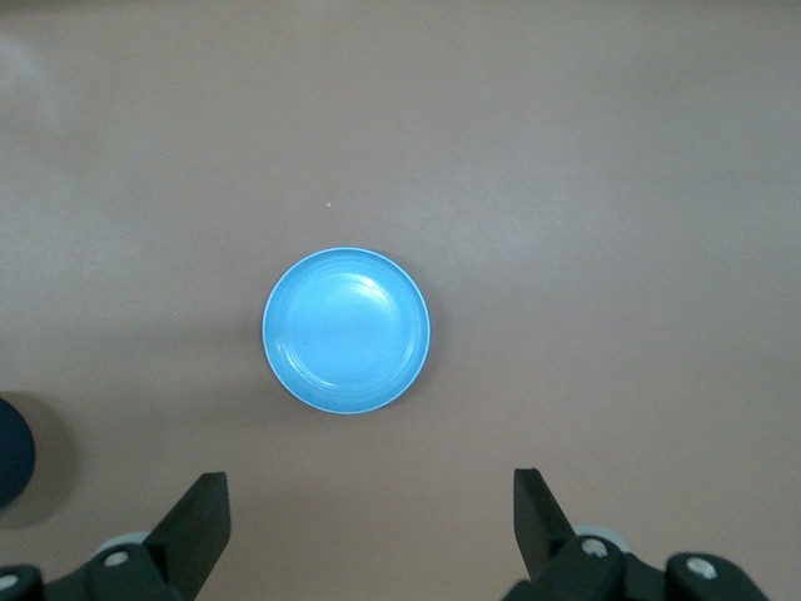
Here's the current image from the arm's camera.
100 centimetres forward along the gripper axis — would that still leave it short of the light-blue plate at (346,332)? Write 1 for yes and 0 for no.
0
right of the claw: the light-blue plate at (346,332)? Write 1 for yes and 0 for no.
0
